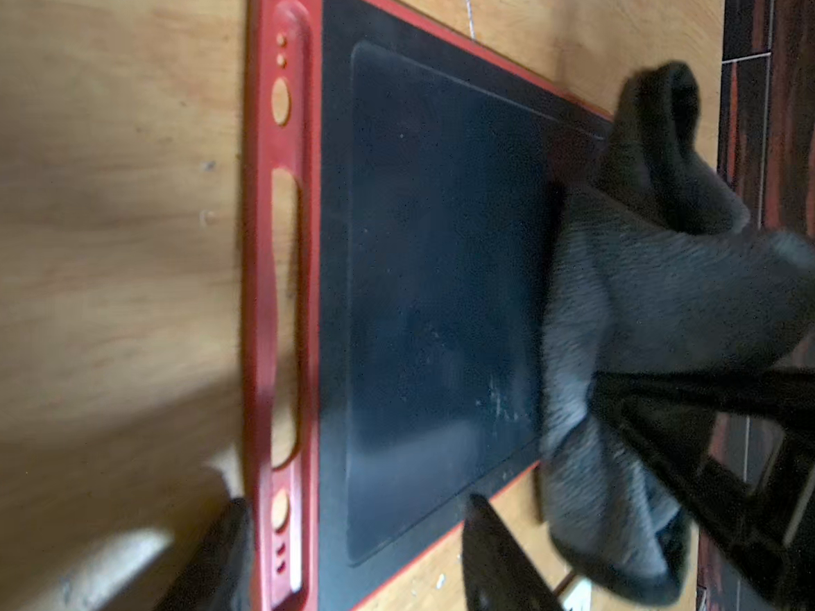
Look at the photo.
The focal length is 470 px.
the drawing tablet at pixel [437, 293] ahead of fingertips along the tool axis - 6 centimeters
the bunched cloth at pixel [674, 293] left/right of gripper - right
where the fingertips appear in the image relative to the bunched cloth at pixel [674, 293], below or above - below
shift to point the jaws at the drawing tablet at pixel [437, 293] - right: 3 centimeters, then up: 2 centimeters
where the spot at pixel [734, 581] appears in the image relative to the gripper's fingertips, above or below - below
